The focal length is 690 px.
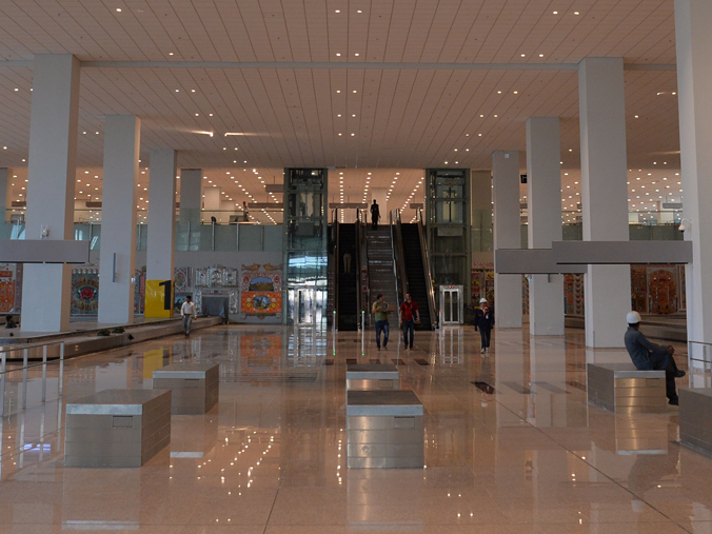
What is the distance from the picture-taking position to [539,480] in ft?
17.9

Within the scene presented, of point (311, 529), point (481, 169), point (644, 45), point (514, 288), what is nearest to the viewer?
point (311, 529)

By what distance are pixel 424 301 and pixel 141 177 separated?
787 inches

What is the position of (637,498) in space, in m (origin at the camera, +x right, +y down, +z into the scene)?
(2.06, 1.69, 4.94)

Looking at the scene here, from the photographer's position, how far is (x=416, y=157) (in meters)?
34.1

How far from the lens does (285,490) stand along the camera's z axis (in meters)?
5.27

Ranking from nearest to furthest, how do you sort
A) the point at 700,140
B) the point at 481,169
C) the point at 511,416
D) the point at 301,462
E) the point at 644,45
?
the point at 301,462 → the point at 511,416 → the point at 700,140 → the point at 644,45 → the point at 481,169

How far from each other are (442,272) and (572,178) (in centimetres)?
1111

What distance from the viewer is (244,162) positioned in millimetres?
36313

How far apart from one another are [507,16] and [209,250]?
77.9ft

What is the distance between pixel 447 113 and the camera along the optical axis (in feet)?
83.9

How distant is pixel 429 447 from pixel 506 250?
30.7 feet

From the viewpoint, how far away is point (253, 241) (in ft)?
122

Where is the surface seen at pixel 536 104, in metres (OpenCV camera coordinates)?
(6.45, -5.78, 24.33)

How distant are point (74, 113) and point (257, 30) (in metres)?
6.24

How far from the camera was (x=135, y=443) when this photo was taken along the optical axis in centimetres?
605

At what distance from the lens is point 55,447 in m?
6.86

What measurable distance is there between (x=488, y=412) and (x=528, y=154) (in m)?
19.3

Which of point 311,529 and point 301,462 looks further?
point 301,462

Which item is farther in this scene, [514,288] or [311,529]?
[514,288]

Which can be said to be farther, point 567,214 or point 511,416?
point 567,214

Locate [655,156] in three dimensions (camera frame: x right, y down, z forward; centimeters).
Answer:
(1497, -552, 3387)

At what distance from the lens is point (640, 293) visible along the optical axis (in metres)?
39.2
